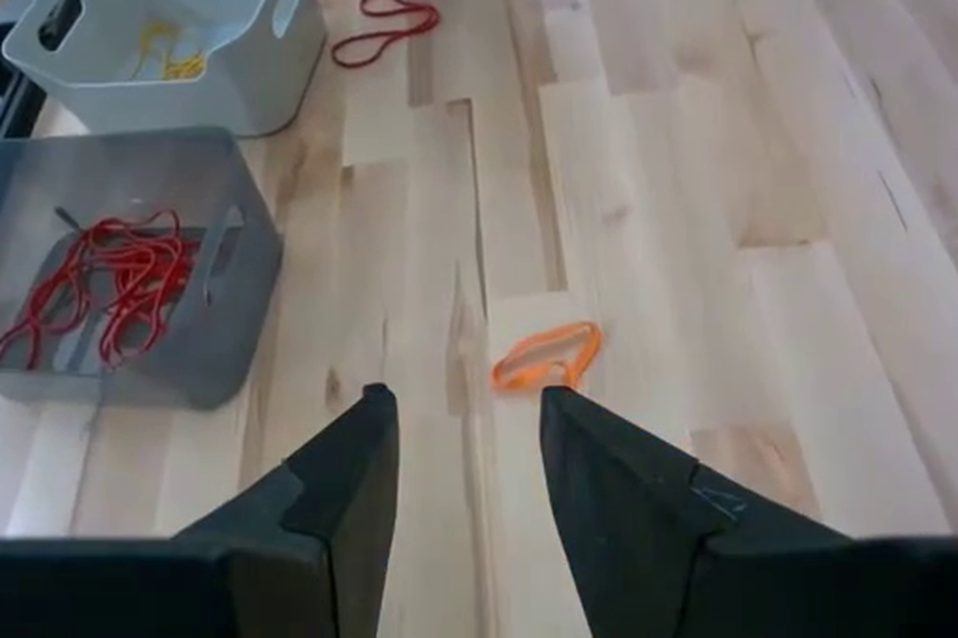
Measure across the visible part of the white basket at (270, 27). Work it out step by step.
Physical size ≈ 21.5 cm
Edge pixels: (4, 47), (320, 47)
Apparent size = 320 - 4 = 316 px
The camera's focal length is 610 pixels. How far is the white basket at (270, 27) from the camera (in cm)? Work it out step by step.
Distance = focal length × physical size / apparent size = 610 × 21.5 / 316 = 41.5 cm
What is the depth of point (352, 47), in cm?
45.7
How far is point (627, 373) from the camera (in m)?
0.294
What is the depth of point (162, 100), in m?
0.412
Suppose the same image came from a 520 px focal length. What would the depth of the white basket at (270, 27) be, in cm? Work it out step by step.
Distance = focal length × physical size / apparent size = 520 × 21.5 / 316 = 35.4 cm
